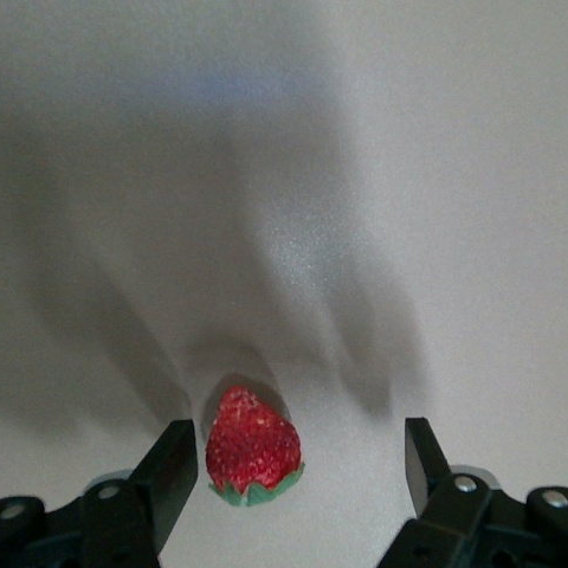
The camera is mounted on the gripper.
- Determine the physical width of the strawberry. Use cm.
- 3.0 centimetres
